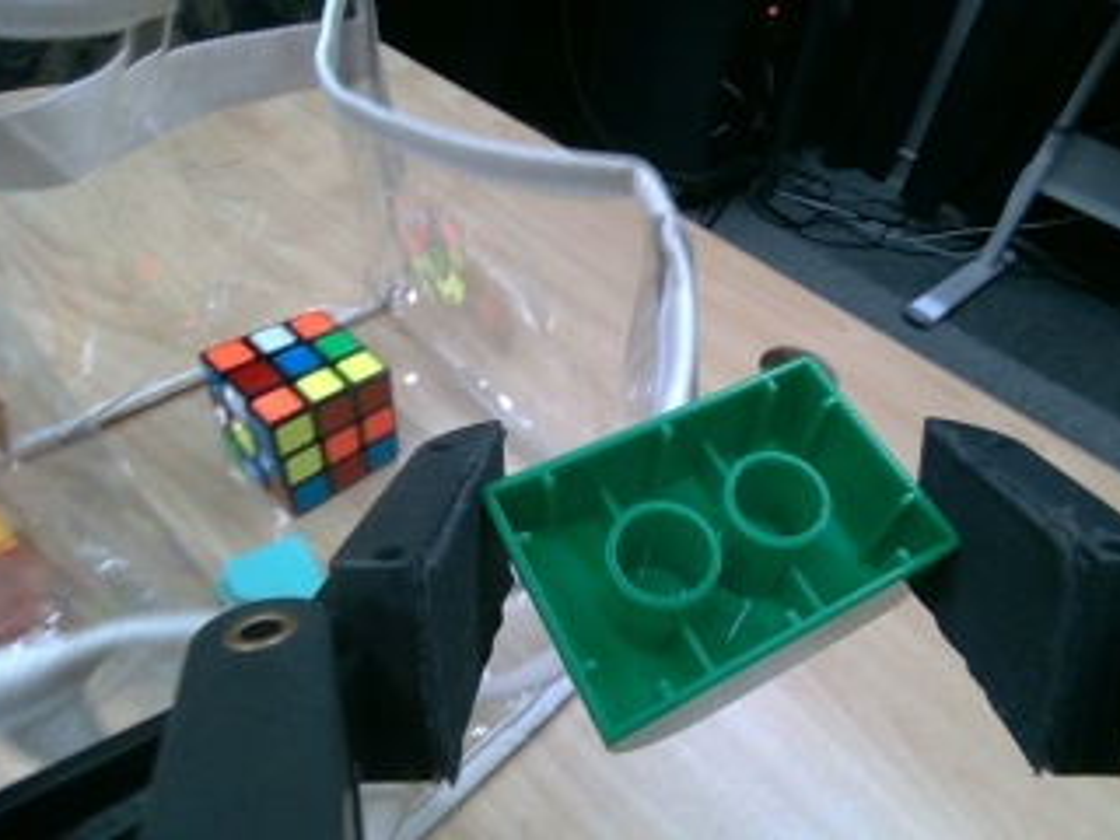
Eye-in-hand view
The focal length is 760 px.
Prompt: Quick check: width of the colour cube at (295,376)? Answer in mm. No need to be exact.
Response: approximately 78 millimetres

